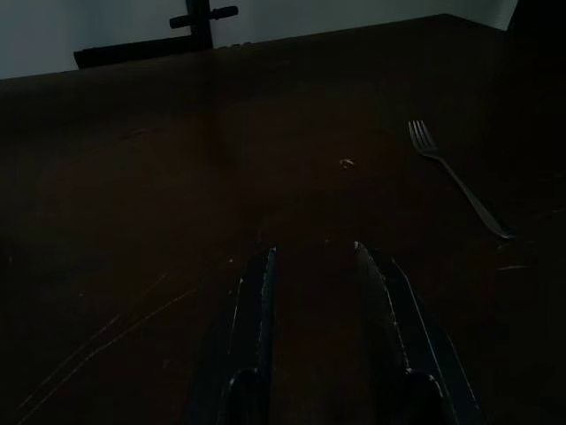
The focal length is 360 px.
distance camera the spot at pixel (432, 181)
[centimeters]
32.4
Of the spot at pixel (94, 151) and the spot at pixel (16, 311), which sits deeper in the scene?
spot at pixel (94, 151)
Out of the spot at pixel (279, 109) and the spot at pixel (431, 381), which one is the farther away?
spot at pixel (279, 109)
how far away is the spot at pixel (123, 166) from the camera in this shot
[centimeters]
35.2
